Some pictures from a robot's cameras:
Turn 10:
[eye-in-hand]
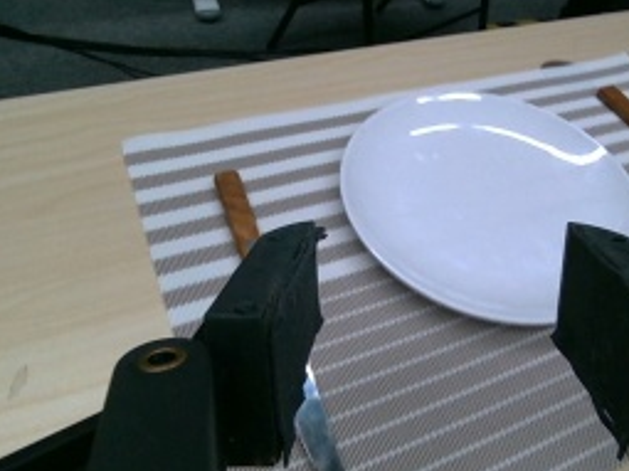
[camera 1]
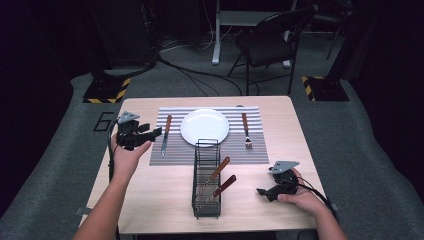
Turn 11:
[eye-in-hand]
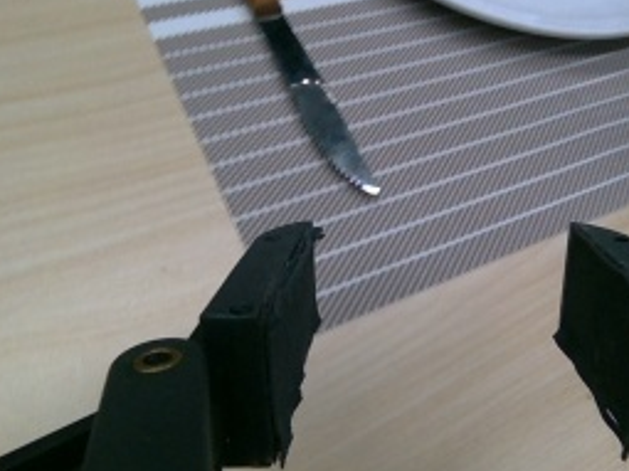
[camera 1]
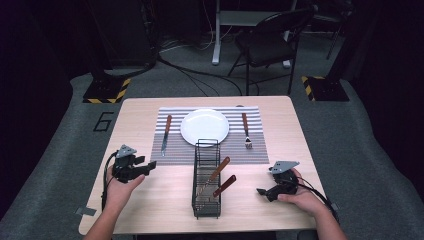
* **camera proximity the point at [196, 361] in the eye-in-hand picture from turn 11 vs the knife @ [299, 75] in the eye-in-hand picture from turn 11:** The point at [196, 361] in the eye-in-hand picture from turn 11
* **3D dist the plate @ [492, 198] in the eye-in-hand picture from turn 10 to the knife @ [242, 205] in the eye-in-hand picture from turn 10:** 16 cm
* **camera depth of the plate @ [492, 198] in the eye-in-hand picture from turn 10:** 34 cm
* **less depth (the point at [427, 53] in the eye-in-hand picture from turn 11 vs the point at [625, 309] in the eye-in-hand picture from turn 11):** The point at [625, 309] in the eye-in-hand picture from turn 11
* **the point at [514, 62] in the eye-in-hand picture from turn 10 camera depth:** 46 cm
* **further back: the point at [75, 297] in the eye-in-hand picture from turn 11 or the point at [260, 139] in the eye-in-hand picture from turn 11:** The point at [260, 139] in the eye-in-hand picture from turn 11
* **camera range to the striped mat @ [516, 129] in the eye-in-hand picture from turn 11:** 22 cm
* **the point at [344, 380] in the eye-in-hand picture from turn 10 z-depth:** 27 cm
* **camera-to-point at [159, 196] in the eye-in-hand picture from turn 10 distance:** 34 cm
